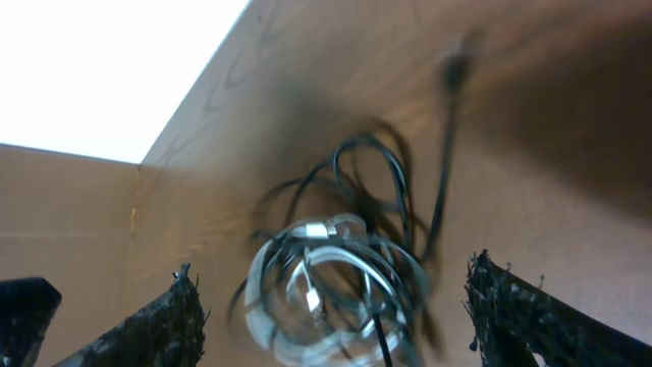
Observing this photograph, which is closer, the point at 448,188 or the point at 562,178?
the point at 562,178

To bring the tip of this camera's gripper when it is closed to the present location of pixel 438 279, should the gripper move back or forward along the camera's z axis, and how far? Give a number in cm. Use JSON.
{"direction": "forward", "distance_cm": 11.7}

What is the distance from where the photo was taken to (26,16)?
0.497m

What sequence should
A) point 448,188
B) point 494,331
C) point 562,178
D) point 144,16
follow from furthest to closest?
point 144,16
point 448,188
point 562,178
point 494,331

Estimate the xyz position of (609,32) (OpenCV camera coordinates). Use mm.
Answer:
(141, -74, 161)

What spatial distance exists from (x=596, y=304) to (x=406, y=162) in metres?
0.133

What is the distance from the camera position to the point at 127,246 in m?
0.893

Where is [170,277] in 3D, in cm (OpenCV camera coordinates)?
(-28.3, 17.7, 61.1)

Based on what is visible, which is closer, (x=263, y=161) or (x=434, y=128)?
(x=434, y=128)

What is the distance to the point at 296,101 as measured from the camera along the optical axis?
36.8 cm

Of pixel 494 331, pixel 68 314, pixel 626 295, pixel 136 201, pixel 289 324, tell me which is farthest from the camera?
pixel 136 201

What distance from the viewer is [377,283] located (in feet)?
0.762

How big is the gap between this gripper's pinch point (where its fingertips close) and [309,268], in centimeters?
17.4

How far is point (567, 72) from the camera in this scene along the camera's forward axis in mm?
172

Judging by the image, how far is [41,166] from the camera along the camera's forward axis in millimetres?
802

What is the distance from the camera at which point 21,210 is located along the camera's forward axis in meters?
0.761

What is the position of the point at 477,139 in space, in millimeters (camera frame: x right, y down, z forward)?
(96, -27, 205)

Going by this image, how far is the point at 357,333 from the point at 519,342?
0.207 meters

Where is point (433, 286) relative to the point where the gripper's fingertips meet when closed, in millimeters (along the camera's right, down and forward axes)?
(72, 33, 119)

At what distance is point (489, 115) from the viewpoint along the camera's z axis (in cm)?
20.1

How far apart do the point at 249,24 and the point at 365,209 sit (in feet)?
1.231

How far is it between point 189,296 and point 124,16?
581 mm

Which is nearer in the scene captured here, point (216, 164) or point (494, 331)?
point (494, 331)

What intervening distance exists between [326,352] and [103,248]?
0.826 metres

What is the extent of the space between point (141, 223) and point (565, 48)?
2.996 ft

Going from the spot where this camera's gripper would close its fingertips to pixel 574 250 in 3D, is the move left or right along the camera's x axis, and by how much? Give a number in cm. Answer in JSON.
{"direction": "right", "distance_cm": 12.3}

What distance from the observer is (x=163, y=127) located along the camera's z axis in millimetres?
808
